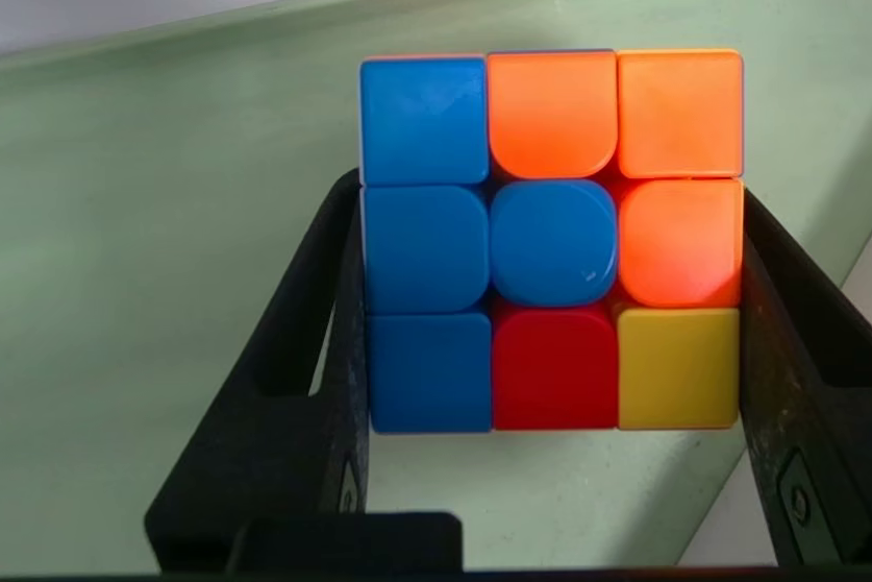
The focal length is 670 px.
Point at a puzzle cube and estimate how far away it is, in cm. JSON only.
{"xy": [552, 239], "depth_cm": 11.3}
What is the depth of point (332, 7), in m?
0.157
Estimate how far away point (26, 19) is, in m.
0.158
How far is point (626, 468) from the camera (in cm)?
16.0
